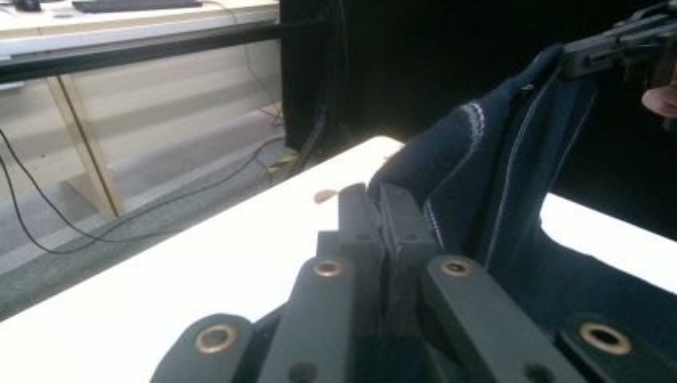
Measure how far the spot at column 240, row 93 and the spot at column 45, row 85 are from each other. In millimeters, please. It comes to 753 millimeters.
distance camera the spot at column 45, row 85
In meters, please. Close to 1.082 meters.
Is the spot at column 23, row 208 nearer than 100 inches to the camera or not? Yes
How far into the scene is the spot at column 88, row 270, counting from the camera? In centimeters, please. About 120.8 centimeters from the camera.
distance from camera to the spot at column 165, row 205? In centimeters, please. Roughly 152.1 centimeters.
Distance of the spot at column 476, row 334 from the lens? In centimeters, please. I'd estimate 5.3 centimeters.
